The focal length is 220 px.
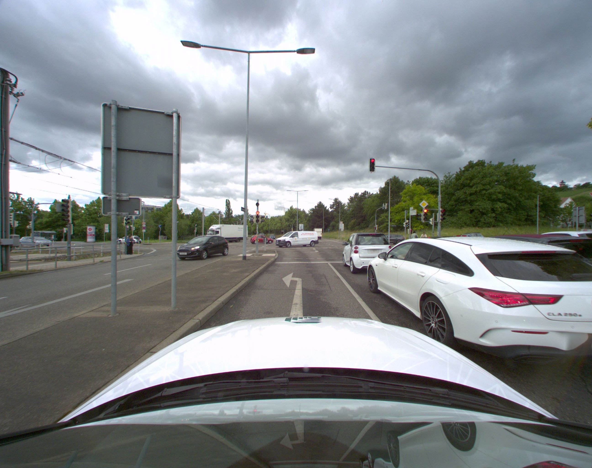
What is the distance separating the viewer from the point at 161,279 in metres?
7.56

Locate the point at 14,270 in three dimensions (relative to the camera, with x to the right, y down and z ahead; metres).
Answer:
(-11.60, 1.51, 9.01)

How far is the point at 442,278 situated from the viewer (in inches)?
112

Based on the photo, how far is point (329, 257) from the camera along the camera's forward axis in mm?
13649

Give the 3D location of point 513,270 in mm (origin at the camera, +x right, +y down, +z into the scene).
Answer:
(2210, 385, 2297)

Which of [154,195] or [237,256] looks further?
[237,256]

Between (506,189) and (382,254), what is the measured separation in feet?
197

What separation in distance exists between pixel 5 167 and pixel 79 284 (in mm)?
6716

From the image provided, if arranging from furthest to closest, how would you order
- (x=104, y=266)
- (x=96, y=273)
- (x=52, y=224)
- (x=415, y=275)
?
1. (x=52, y=224)
2. (x=104, y=266)
3. (x=96, y=273)
4. (x=415, y=275)

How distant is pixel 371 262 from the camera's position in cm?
566

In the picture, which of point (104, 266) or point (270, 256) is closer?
point (104, 266)

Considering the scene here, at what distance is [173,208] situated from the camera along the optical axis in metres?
4.10

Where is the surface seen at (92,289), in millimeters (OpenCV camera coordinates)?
(-5916, 1597, 6303)

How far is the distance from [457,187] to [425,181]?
38.9 ft

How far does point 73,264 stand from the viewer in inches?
459

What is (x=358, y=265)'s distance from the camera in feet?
26.6

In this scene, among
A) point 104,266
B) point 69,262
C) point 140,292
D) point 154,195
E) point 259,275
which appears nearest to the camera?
point 154,195

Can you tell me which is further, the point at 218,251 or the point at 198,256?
the point at 218,251

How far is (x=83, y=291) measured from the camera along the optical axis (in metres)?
6.12

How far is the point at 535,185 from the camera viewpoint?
4775 cm

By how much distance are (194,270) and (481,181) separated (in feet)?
203

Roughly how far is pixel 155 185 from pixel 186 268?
670cm

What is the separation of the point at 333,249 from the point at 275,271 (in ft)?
38.7
